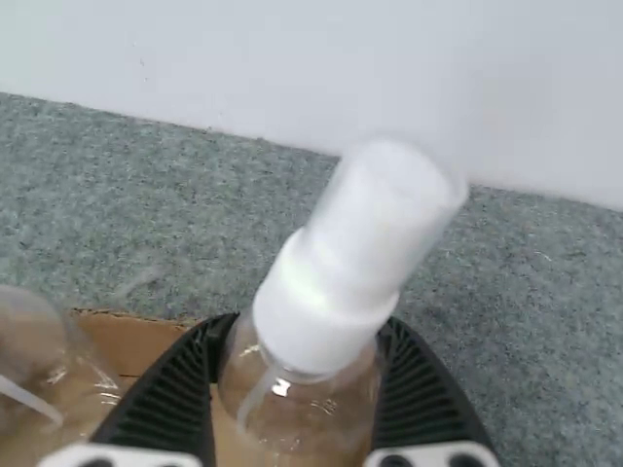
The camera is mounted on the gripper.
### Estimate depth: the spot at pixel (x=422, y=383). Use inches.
3.8

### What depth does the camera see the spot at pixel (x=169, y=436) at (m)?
0.084

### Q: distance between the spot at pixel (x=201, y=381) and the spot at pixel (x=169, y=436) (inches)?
0.7

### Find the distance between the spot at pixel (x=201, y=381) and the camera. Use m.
0.100

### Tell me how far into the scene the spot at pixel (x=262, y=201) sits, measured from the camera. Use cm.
28.5

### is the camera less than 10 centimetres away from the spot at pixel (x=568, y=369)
nope

